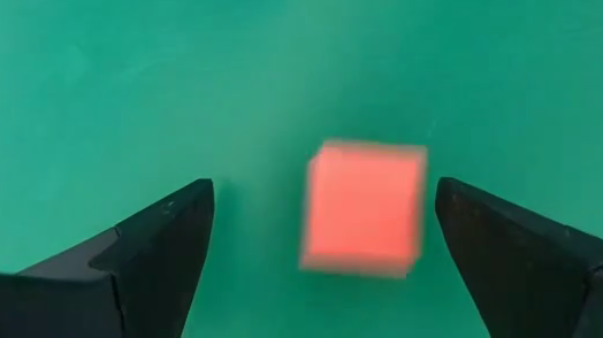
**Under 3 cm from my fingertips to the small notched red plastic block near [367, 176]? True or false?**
True

